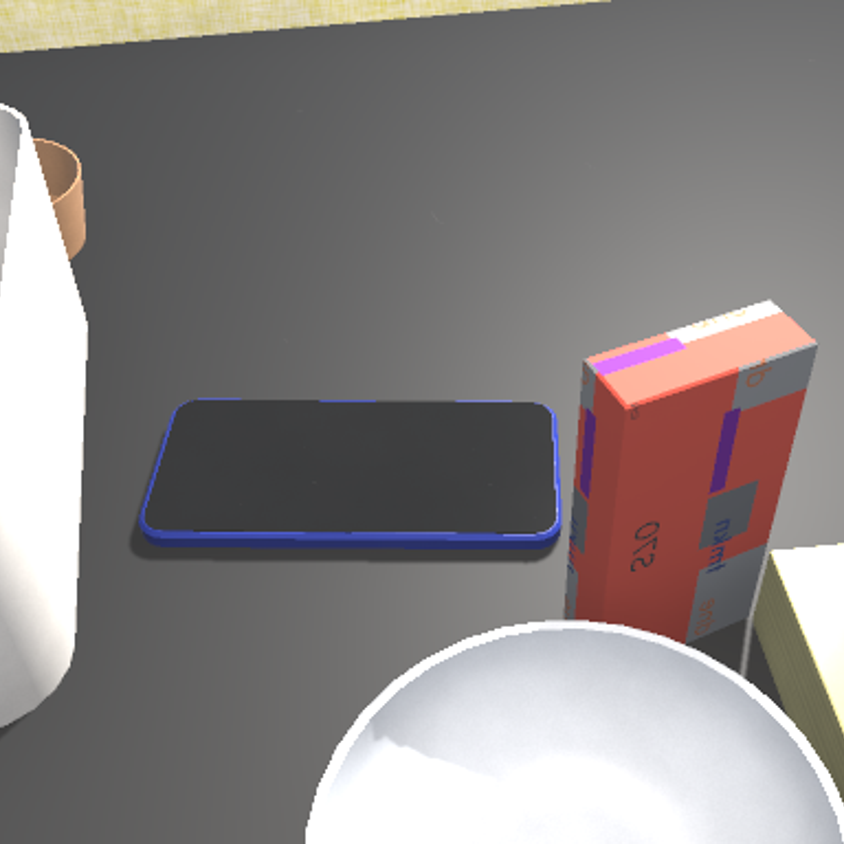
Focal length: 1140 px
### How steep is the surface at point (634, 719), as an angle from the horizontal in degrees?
44

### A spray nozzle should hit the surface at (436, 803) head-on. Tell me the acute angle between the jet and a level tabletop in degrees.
56

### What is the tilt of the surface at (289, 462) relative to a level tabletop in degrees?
0

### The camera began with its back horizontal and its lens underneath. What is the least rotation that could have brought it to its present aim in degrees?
47

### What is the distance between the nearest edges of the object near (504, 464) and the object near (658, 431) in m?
0.036

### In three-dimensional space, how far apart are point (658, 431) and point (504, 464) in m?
0.140

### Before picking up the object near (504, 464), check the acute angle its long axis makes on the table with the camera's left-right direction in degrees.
3

